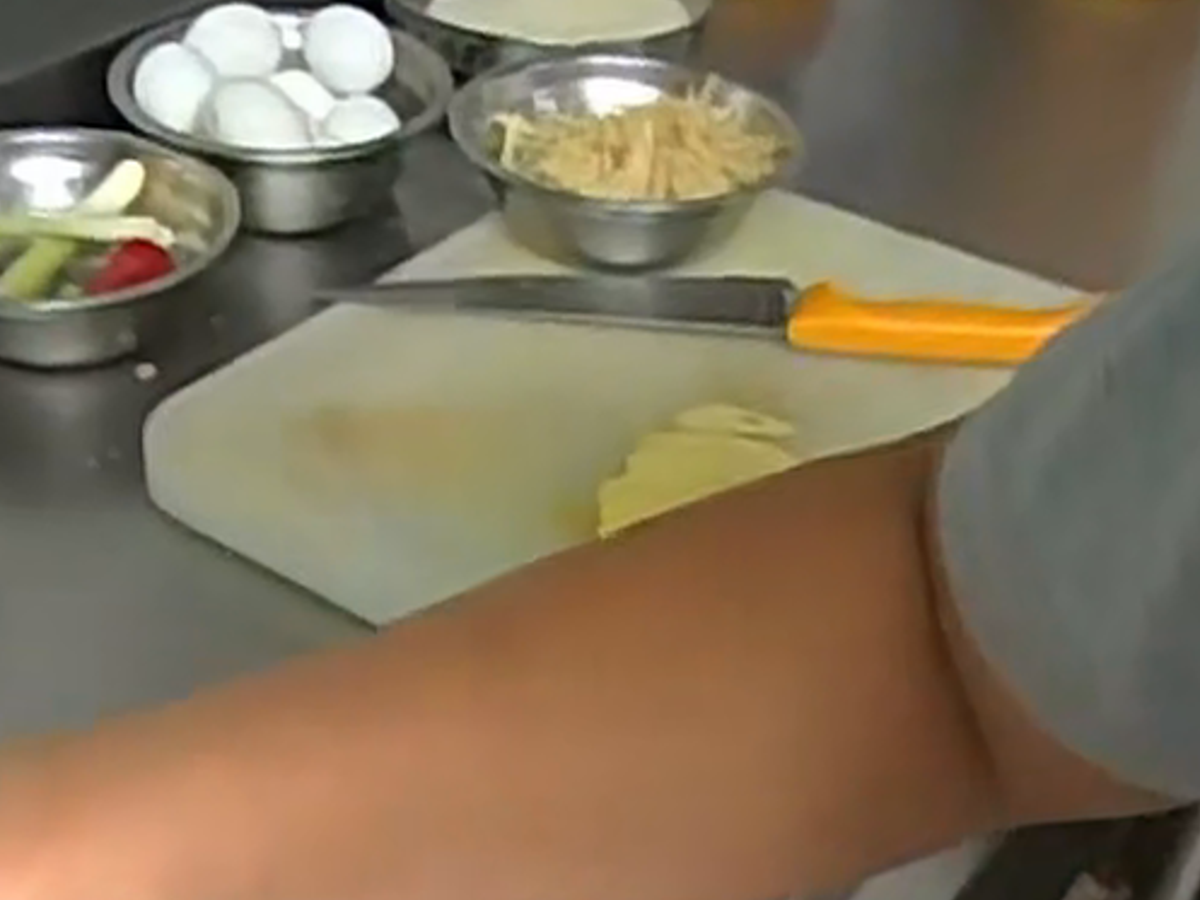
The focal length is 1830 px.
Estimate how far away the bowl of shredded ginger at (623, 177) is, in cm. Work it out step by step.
Edge pixels: (451, 135), (797, 135)
True size ≈ 17.3 cm
Size in pixels = 797 - 451 = 346 px
Depth = focal length * true size / size in pixels = 1830 * 17.3 / 346 = 91.5 cm
